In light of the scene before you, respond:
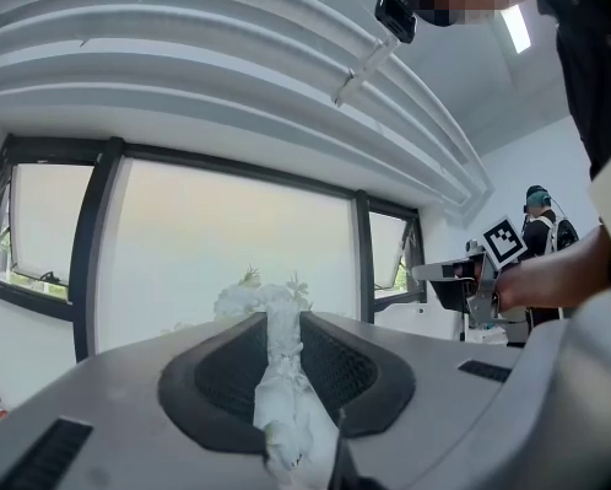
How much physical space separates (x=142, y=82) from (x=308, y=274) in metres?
1.324

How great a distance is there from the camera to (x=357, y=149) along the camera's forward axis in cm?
103.2

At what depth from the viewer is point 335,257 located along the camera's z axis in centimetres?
126.5

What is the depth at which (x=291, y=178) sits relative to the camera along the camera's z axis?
42.62 inches

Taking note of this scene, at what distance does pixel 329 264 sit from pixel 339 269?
9.0cm

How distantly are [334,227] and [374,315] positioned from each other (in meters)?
0.702

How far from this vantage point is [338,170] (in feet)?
3.498

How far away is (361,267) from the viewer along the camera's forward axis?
1.319m

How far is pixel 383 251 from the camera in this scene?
1.669 meters

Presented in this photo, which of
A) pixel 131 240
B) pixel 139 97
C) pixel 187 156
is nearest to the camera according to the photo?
pixel 139 97

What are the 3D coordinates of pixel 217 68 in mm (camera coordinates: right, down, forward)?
(-337, -720, 499)

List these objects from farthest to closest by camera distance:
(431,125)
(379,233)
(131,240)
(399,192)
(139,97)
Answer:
(379,233) → (399,192) → (431,125) → (131,240) → (139,97)

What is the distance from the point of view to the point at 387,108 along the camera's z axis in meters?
0.794

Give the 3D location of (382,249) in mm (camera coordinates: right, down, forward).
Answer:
(696, 52, 1657)

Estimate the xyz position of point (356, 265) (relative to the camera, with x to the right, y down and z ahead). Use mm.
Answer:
(368, 153, 1343)

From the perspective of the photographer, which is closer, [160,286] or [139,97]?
[139,97]

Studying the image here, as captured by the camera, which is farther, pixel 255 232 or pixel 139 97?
pixel 255 232

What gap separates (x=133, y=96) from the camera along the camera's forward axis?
0.413 metres

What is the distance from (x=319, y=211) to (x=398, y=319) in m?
0.799

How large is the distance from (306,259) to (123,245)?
3.284 feet

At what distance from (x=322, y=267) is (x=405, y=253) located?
1143 millimetres

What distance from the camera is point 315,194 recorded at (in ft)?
4.052
